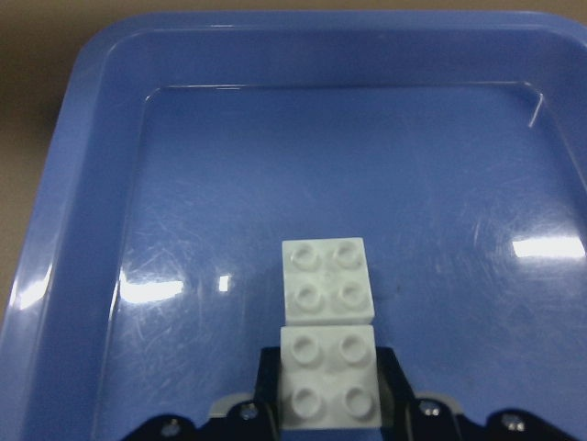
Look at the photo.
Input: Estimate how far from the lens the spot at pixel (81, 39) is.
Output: Approximately 24.9 centimetres.
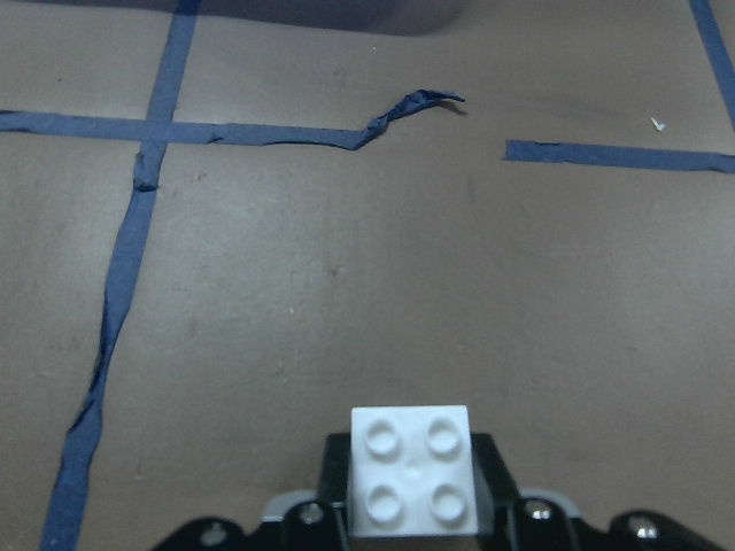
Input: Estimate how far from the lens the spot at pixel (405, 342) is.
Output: Approximately 17.5 centimetres.
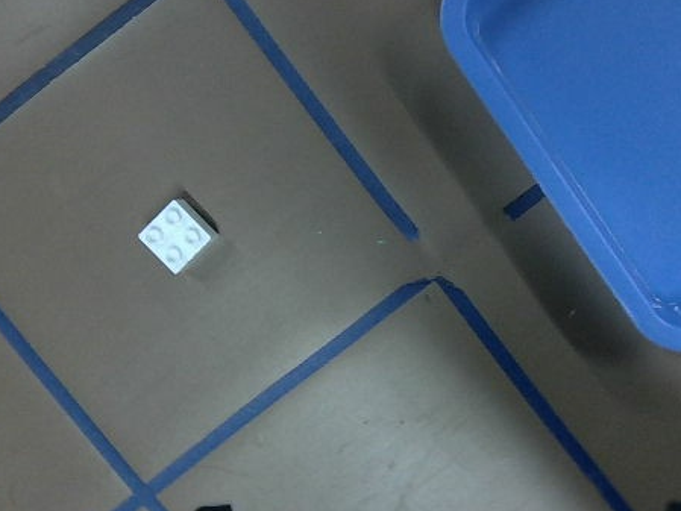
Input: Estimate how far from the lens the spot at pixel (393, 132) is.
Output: Approximately 37.4 centimetres.
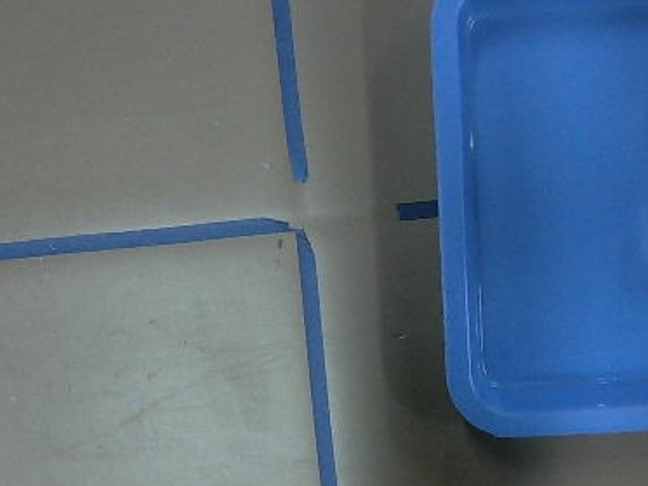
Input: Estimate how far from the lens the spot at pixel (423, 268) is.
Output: Approximately 47.7 centimetres.
